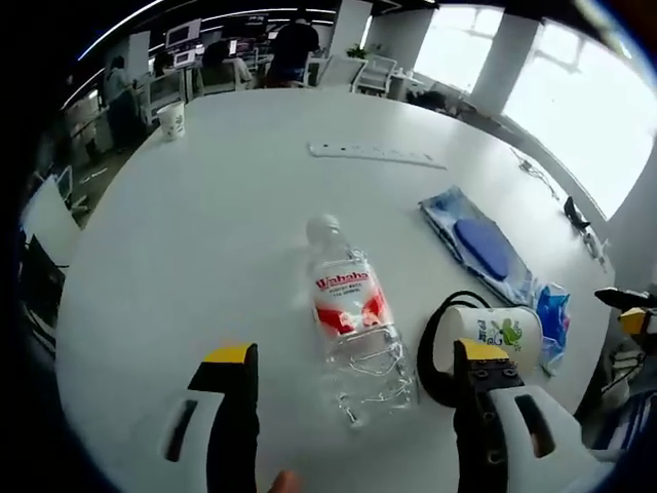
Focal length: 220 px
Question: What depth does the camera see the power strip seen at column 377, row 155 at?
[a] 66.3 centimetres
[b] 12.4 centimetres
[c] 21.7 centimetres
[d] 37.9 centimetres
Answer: d

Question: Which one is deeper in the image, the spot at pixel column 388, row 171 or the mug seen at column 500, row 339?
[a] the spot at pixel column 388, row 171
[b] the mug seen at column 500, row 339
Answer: a

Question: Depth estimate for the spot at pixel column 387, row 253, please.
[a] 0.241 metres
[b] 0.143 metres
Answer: a

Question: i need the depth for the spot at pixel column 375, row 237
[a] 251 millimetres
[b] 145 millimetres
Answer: a

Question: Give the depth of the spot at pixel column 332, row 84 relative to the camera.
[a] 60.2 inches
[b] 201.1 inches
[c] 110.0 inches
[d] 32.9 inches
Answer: a

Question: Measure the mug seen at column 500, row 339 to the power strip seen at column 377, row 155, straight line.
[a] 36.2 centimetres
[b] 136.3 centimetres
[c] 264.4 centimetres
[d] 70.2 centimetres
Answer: a

